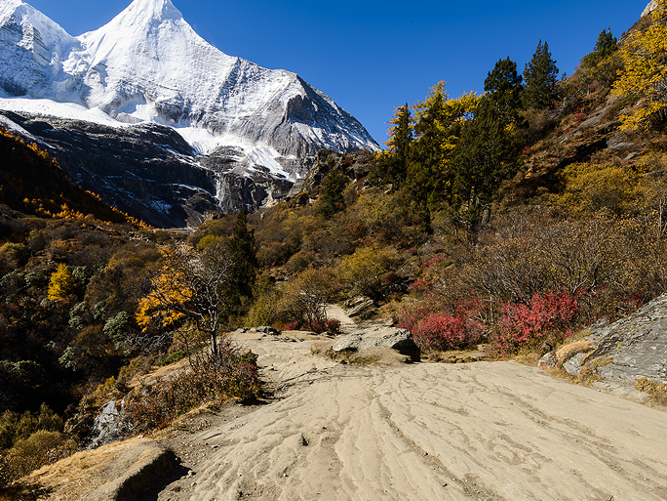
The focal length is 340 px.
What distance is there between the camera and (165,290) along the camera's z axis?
11.7 meters

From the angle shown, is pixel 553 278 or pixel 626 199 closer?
pixel 553 278

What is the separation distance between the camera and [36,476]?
4174 mm

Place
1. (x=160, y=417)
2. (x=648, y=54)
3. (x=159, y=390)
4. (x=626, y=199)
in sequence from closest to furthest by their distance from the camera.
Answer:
(x=160, y=417), (x=159, y=390), (x=626, y=199), (x=648, y=54)

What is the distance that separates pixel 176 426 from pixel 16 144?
8316 cm

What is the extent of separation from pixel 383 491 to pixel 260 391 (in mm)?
5215

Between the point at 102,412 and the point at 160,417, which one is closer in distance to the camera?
the point at 160,417

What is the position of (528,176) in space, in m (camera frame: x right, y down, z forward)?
(12.01, -4.49, 22.31)

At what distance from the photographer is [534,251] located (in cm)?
1087

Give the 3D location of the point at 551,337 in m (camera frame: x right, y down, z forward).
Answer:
(5.41, 2.23, 8.74)

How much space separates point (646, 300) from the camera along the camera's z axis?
8.65m

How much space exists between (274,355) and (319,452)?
8.37 metres

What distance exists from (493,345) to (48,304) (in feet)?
83.4

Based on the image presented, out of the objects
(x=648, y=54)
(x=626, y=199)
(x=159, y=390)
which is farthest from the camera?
(x=648, y=54)

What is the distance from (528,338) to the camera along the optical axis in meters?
9.14

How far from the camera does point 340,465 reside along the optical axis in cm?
395

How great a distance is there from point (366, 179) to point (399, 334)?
2885cm

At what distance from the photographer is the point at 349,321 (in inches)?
704

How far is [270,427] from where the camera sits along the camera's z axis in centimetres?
532

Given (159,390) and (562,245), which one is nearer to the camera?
(159,390)

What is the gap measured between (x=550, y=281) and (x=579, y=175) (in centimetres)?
1121

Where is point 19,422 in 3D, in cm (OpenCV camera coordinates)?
(-1279, 700, 1259)

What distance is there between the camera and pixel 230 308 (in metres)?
19.6
